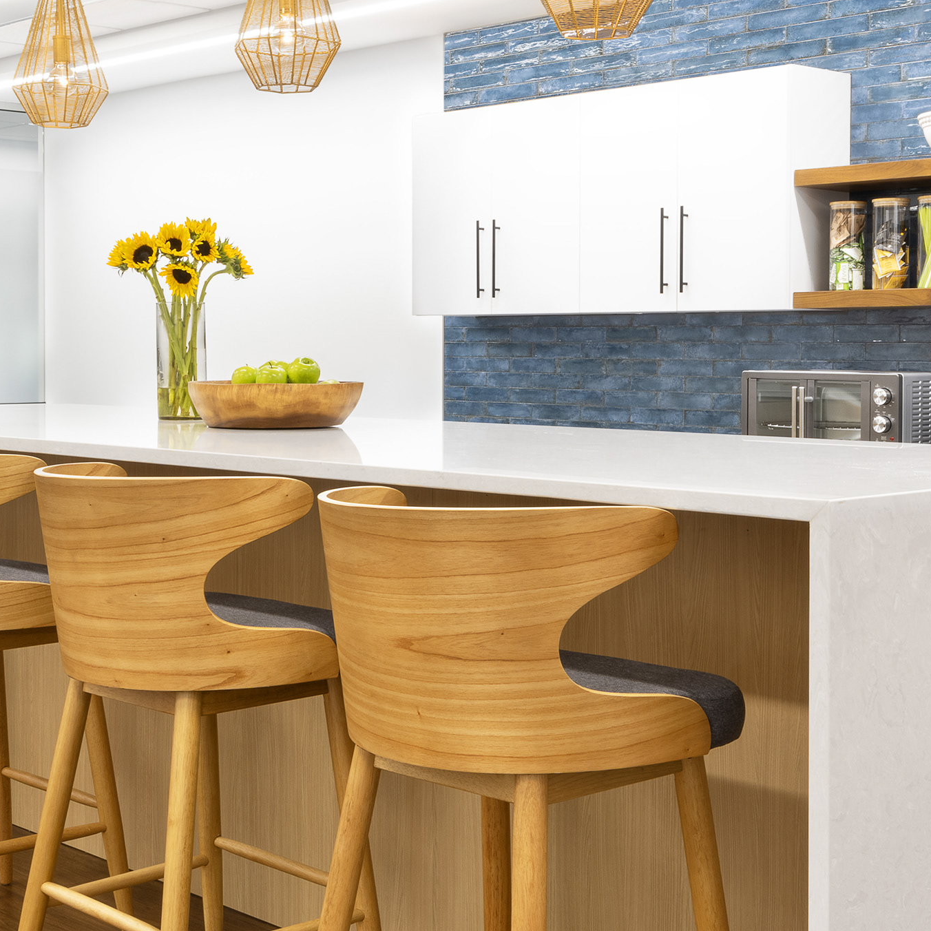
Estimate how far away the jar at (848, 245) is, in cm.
551.5
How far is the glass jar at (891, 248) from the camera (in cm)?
547.5
